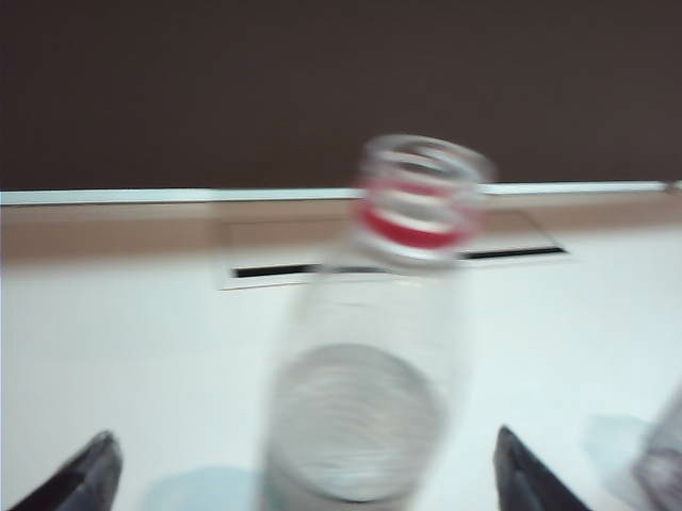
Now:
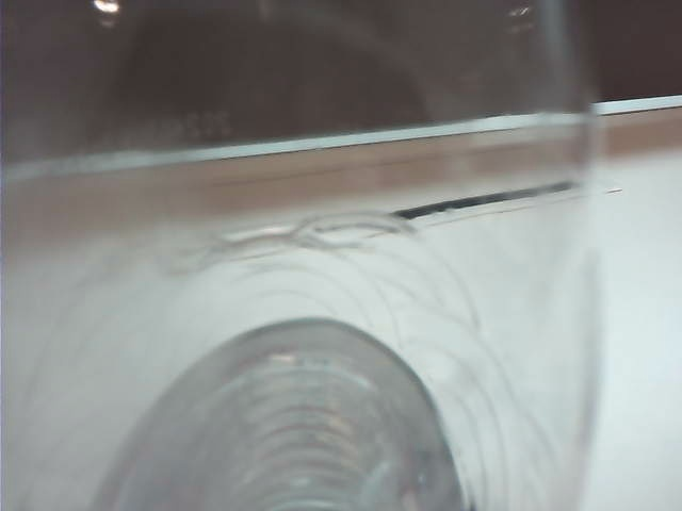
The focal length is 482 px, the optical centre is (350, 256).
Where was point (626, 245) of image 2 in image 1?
[578, 304]
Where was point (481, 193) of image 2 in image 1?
[471, 249]
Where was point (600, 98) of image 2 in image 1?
[582, 177]
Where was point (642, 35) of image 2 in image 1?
[620, 130]
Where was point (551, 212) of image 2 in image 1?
[524, 271]
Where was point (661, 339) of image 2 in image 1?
[589, 379]
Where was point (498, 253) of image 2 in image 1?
[477, 300]
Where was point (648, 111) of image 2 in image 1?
[625, 189]
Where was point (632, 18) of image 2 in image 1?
[612, 116]
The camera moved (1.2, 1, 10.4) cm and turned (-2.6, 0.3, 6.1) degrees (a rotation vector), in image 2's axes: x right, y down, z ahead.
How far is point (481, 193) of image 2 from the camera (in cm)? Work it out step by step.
In image 1: (471, 249)
Lens distortion: small
Without the rotation = (471, 249) rotated by (2.6, -0.3, -6.1) degrees = (466, 214)
Shift in y = 214 − 193 = 21 px
Pixels from centre = 214 − 256 = -42 px
Depth = (focal length × move down − pixels from centre × move ahead) / shift = (482 × 1 − (-42) × 10.4) / 21 = (482 − (-436.8)) / 21 = 918.8 / 21 = 43.8 cm
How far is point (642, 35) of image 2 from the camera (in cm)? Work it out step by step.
In image 1: (620, 130)
Lens distortion: small
Without the rotation = (620, 130) rotated by (2.6, -0.3, -6.1) degrees = (604, 78)
Shift in y = 78 − 35 = 43 px
Pixels from centre = 78 − 256 = -178 px
Depth = (focal length × move down − pixels from centre × move ahead) / shift = (482 × 1 − (-178) × 10.4) / 43 = (482 − (-1851.2)) / 43 = 2333.2 / 43 = 54.3 cm
